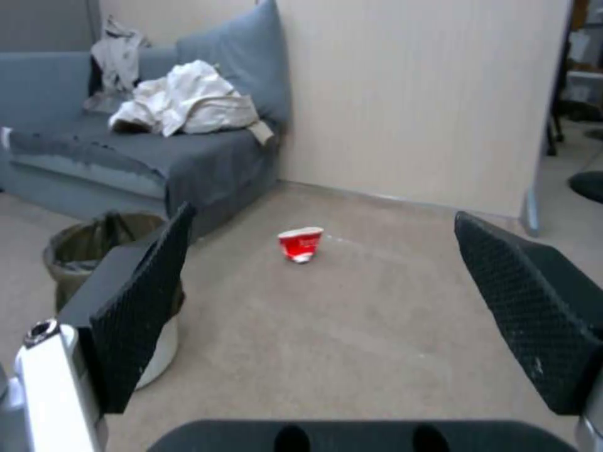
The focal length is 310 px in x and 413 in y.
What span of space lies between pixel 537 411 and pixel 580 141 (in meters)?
2.371

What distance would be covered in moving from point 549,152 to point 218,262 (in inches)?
86.62

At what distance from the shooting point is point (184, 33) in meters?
1.775

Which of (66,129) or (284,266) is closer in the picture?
(284,266)

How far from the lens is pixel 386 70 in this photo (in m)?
1.358

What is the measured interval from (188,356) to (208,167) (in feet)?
1.892

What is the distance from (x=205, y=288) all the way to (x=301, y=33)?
1.025 meters

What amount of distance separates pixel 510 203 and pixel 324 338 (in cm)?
100.2

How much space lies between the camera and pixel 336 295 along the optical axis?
928 mm

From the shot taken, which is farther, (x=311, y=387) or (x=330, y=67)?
(x=330, y=67)

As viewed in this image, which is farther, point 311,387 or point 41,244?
point 41,244

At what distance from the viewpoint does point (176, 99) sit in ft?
4.291

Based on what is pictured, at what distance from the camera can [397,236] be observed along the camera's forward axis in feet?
3.937

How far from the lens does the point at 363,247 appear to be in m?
1.148

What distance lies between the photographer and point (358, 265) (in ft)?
3.468

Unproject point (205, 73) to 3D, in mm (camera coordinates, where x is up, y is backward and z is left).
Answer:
(489, -1289, 408)

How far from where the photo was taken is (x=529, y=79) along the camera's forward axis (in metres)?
1.155

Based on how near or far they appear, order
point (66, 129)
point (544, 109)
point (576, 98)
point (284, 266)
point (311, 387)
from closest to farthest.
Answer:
point (311, 387), point (284, 266), point (544, 109), point (66, 129), point (576, 98)

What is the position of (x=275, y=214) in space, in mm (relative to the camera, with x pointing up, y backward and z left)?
(45, -1398, 121)

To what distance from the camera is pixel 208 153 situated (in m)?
1.162

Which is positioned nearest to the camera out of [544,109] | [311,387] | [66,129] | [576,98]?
[311,387]

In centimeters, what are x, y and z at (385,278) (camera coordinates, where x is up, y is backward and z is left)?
(-12.3, -99.1, -26.8)

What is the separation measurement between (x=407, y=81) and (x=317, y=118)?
0.447 meters
